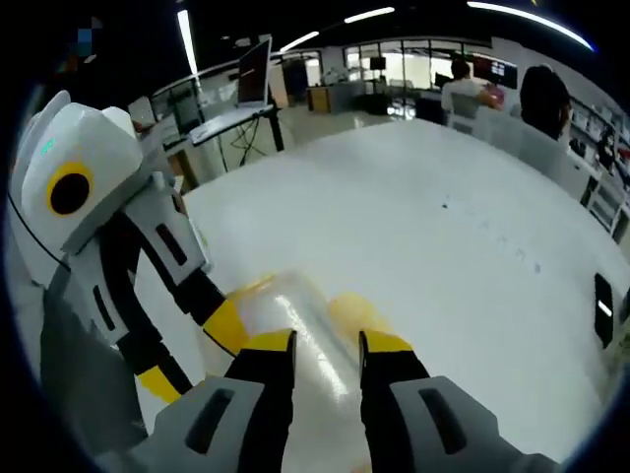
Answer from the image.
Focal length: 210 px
- At what distance from the camera does the yellow latch near (349, 306) appear? Answer in cm. Digits only.
= 22.4
- am i right that pixel (267, 259) is further from camera than the container near (295, 314)
(Y/N)
= Y
- Give me the range from the camera to pixel (169, 252). Answer in cm. Digits only.
= 8.7
- For this image, determine the depth of pixel (440, 370). Answer in cm. Digits only.
= 15.4
